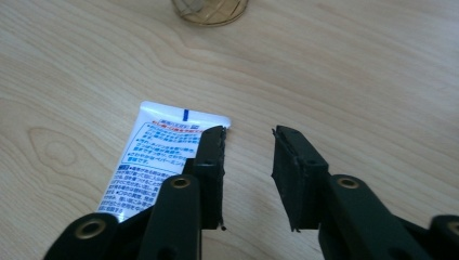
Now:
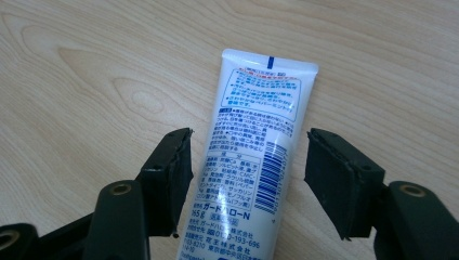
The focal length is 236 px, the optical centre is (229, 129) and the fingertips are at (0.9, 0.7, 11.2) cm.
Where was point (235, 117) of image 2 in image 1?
[130, 175]
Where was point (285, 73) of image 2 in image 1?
[199, 125]
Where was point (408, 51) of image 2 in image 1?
[319, 104]
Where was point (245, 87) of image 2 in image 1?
[150, 142]
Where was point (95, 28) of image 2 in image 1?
[22, 76]
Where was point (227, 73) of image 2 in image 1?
[138, 126]
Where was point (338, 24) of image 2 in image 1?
[257, 77]
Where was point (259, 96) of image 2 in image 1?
[161, 152]
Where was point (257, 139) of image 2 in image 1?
[145, 199]
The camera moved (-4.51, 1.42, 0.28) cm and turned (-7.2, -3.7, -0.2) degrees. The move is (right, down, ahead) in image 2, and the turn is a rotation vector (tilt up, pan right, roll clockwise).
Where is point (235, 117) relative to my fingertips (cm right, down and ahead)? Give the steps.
In image 1: (130, 175)
Lens distortion: small
Corrected for the turn = (130, 175) rotated by (7.2, 3.7, 0.2) degrees = (149, 144)
Disparity in x = 149 - 235 = -86 px
Pixels from centre = 149 - 229 = -80 px
Depth = (focal length * move right - pixels from centre * move ahead) / disparity = (236 * (-4.51) - (-80) * 0.28) / (-86) = (-1064.36 - (-22.4)) / (-86) = -1041.96 / (-86) = 12.1 cm
Right of the camera = (x - centre x) * depth / focal length = (235 - 229) * 12.1 / 236 = 0.3 cm
Down from the camera = (y - centre y) * depth / focal length = (117 - 129) * 12.1 / 236 = -0.6 cm
From the fingertips = (right, down, depth) - fingertips = (0.3, -0.6, 12.1) - (0.9, 0.7, 11.2) = (-0.6, -1.3, 0.9) cm
Would closing now pinch that exact spot? maybe
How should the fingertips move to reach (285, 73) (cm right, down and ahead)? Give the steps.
In image 1: (199, 125)
Lens distortion: small
Corrected for the turn = (199, 125) rotated by (7.2, 3.7, 0.2) degrees = (214, 95)
Disparity in x = 214 - 285 = -71 px
Pixels from centre = 214 - 229 = -15 px
Depth = (focal length * move right - pixels from centre * move ahead) / disparity = (236 * (-4.51) - (-15) * 0.28) / (-71) = (-1064.36 - (-4.2)) / (-71) = -1060.16 / (-71) = 14.9 cm
Right of the camera = (x - centre x) * depth / focal length = (285 - 229) * 14.9 / 236 = 3.5 cm
Down from the camera = (y - centre y) * depth / focal length = (73 - 129) * 14.9 / 236 = -3.5 cm
From the fingertips = (right, down, depth) - fingertips = (3.5, -3.5, 14.9) - (0.9, 0.7, 11.2) = (2.6, -4.2, 3.7) cm
Would closing now pinch that exact spot? no
